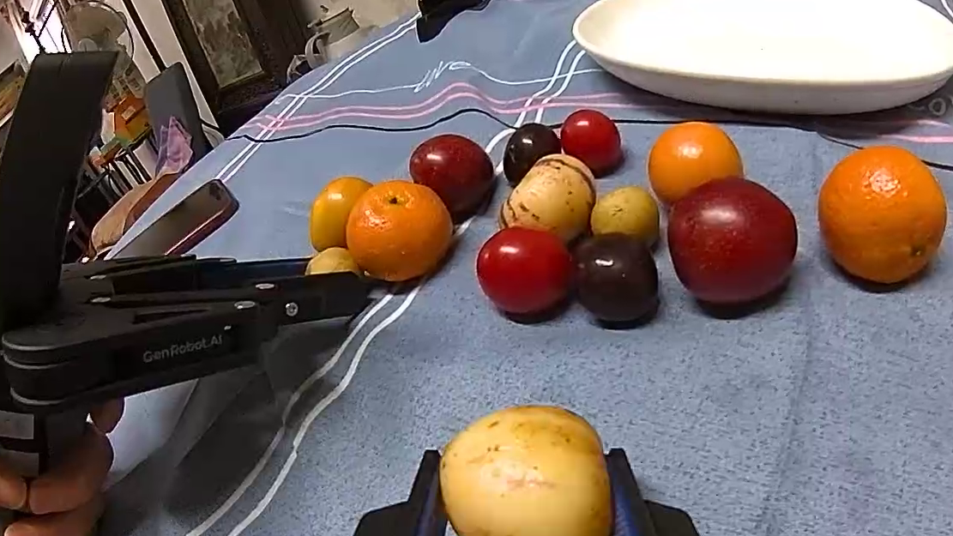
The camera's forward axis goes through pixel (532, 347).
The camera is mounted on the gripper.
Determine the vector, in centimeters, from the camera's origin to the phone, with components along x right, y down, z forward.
(-26.0, -10.2, 36.5)

